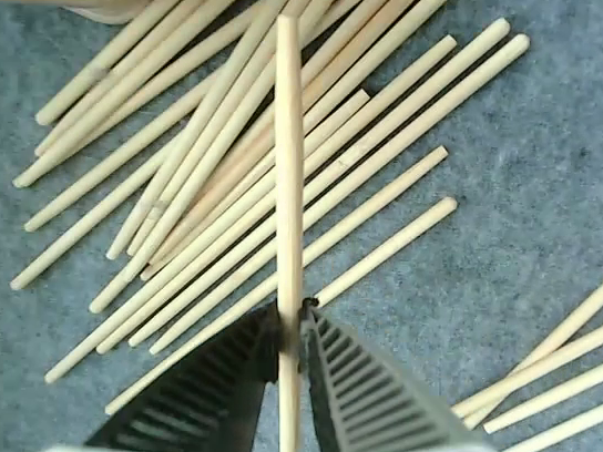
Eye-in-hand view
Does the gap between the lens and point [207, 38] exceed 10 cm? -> yes
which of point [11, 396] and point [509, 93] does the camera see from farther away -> point [11, 396]
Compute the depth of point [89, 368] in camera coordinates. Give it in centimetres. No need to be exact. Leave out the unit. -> 24
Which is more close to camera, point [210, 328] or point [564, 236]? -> point [564, 236]
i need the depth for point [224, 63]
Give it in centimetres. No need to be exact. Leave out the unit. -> 18
